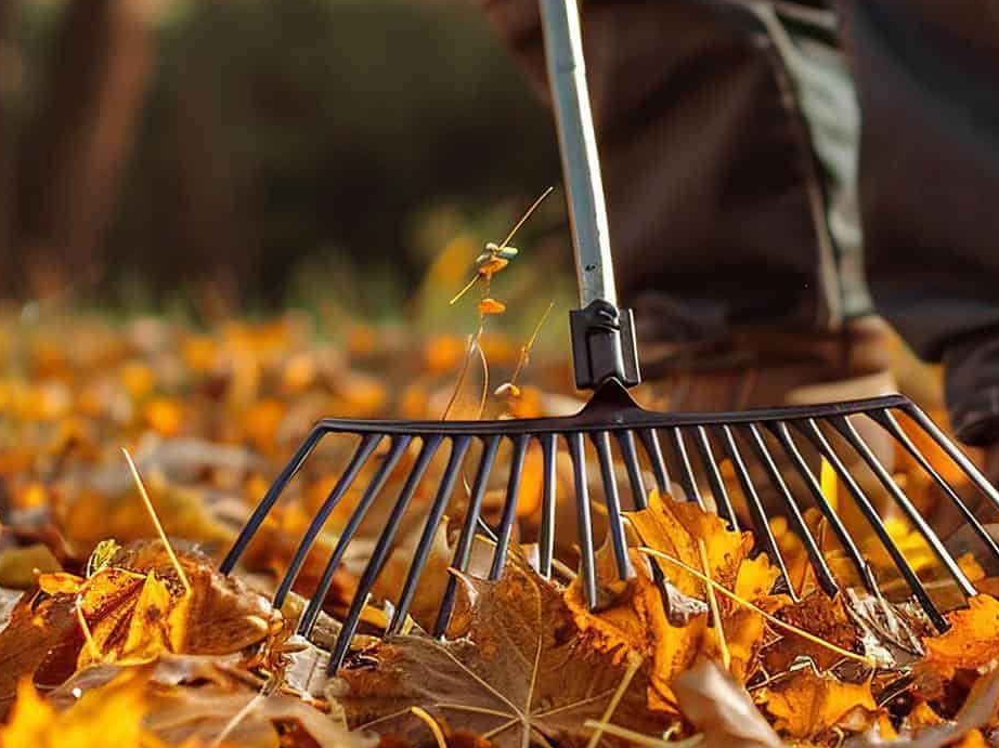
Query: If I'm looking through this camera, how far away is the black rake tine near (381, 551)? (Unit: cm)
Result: approximately 109.0 cm
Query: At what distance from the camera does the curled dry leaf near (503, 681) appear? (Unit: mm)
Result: approximately 1027 mm
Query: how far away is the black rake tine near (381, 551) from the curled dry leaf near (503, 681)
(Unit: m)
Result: approximately 0.105 m
